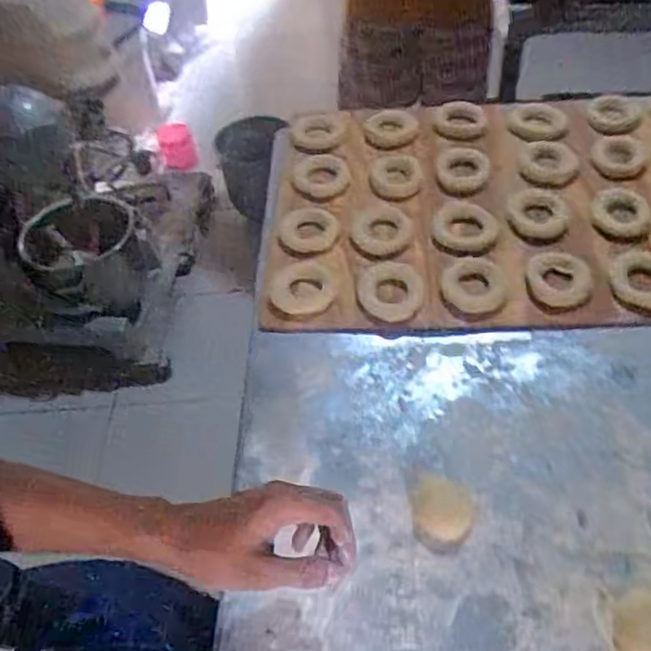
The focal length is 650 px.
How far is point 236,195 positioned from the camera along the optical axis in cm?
236.1

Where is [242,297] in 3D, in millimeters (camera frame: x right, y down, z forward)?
(-262, -89, 2105)

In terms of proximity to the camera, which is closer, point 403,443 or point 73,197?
point 403,443

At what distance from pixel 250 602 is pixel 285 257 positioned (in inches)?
16.37

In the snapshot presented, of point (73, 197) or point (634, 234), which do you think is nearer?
point (634, 234)

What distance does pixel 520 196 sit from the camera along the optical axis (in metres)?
0.80

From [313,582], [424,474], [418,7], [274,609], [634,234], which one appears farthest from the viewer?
[418,7]

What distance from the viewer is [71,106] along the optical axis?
2085 millimetres

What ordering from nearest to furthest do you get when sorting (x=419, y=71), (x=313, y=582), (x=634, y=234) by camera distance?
(x=313, y=582)
(x=634, y=234)
(x=419, y=71)

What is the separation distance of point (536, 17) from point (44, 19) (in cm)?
137.7

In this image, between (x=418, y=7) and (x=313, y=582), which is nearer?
(x=313, y=582)

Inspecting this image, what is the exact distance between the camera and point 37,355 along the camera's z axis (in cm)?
196.1

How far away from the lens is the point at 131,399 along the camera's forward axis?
1.96 metres

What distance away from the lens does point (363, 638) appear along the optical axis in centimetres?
50.3

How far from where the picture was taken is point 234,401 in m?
1.98

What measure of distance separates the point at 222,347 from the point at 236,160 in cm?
71.8

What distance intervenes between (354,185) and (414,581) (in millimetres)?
540

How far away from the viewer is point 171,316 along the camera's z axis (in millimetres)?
2078

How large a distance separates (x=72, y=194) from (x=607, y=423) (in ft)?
5.61

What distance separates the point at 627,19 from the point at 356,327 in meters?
1.43

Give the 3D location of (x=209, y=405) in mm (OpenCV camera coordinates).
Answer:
(-347, 243, 1978)

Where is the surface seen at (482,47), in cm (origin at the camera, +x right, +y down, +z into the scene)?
(42.3, -74.3, 173.0)

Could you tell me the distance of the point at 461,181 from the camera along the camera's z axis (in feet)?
2.80
